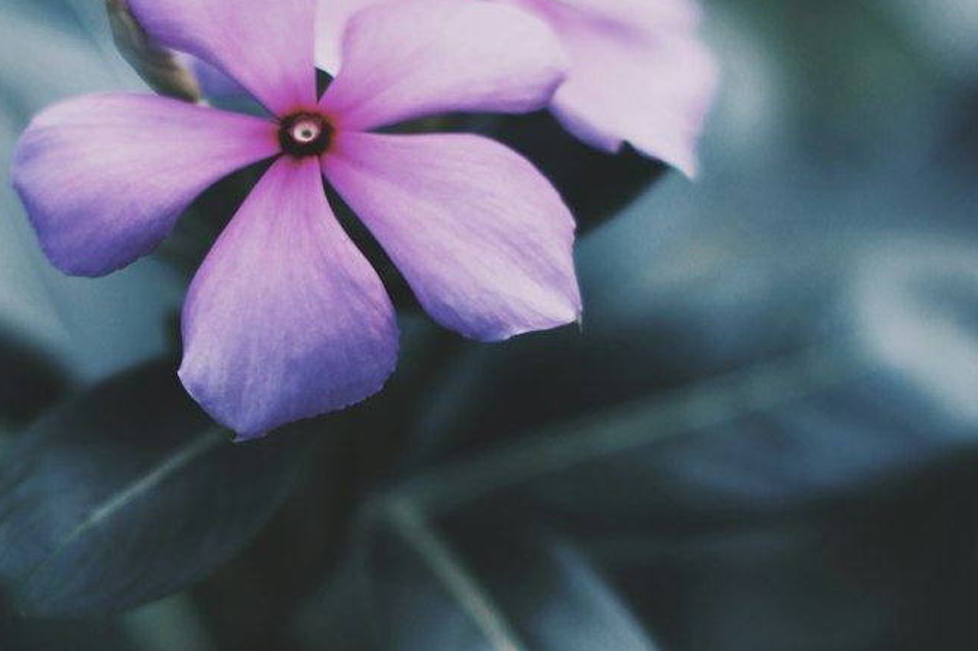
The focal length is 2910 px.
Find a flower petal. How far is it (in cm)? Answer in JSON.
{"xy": [286, 310], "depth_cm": 20.3}
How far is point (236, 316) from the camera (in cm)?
20.3
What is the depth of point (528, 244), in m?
0.205
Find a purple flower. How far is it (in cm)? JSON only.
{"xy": [306, 143], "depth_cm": 21.1}
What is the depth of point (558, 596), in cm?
23.7
